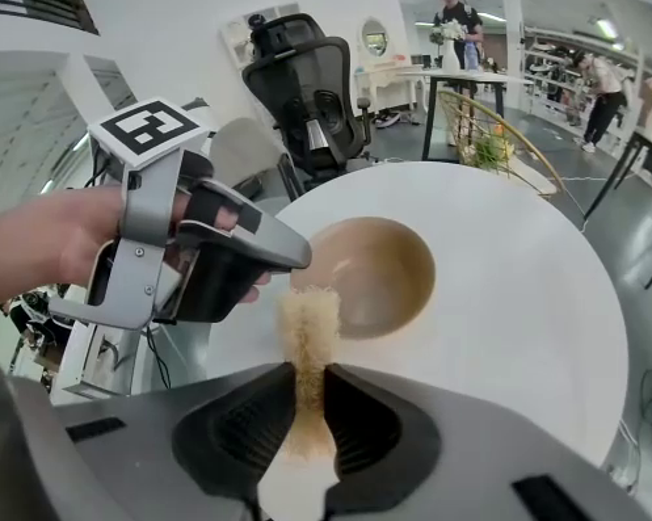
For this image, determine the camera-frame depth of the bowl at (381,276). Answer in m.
Roughly 0.185 m from the viewpoint.
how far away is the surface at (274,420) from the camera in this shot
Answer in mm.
Close to 82 mm.
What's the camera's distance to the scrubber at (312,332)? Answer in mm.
The depth is 102 mm.
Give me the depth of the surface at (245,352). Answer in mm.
Maybe 187 mm.
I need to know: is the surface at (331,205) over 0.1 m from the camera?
Yes.
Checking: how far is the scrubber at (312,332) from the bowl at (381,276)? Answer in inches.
Estimated: 4.1 in.
